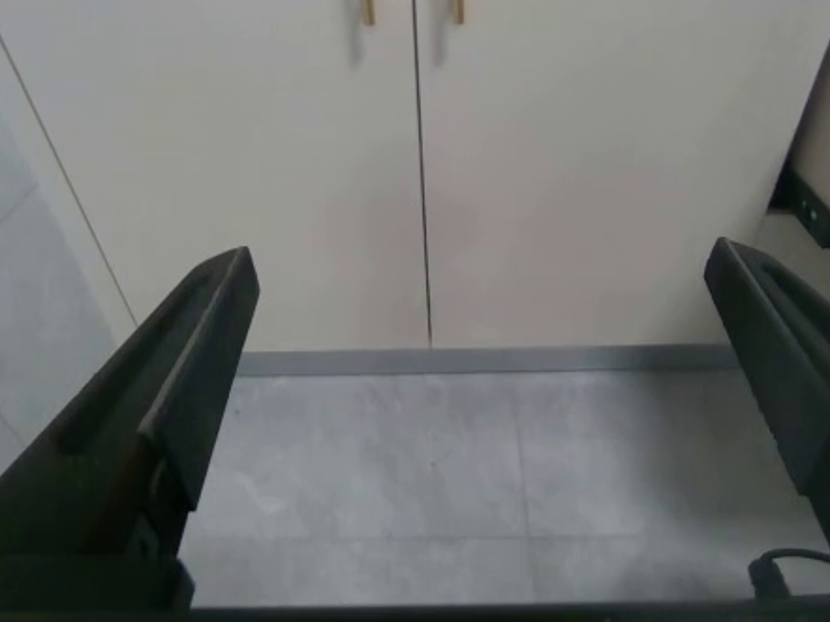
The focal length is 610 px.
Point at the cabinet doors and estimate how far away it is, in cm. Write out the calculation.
Position in the image: (592, 115)
Edge pixels: (423, 146), (785, 146)
Size in the image = 785 - 423 = 362 px
Actual size ≈ 41.3 cm
Distance = focal length × actual size / size in the image = 610 × 41.3 / 362 = 69.6 cm
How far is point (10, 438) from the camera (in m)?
0.638
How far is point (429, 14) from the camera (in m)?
0.585
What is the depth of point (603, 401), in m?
0.971
